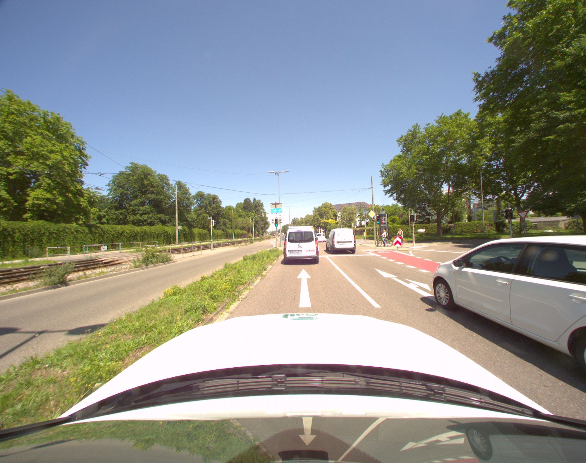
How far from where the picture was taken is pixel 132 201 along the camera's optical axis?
1677 inches

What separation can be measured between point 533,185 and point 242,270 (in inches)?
1816

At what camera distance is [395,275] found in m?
7.64

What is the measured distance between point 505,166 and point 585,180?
85.6 ft

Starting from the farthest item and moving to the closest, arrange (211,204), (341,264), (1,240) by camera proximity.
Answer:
(211,204)
(1,240)
(341,264)

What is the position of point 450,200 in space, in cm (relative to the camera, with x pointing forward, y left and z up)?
(3333, -2327, 451)

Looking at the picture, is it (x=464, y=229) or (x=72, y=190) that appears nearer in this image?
(x=72, y=190)

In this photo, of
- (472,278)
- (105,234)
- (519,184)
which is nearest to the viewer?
(472,278)

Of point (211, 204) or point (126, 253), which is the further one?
point (211, 204)

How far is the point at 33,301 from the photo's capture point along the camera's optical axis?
566cm

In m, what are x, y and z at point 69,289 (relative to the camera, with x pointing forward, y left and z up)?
(6.91, 7.18, -1.86)

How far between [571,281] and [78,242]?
3095 cm

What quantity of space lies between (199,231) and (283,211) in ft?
107

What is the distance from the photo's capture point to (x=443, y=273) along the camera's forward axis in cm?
435

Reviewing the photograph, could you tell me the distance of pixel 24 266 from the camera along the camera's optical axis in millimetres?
13343

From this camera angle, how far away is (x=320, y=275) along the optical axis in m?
7.83

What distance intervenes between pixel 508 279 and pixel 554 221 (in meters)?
77.9

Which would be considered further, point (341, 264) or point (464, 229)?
point (464, 229)

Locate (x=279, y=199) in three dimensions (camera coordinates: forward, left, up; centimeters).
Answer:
(2535, 201, 349)

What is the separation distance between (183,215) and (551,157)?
4580 cm

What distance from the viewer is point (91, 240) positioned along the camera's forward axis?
22942 millimetres

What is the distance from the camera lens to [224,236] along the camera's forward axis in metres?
66.0

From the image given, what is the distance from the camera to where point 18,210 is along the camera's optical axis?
67.9 ft
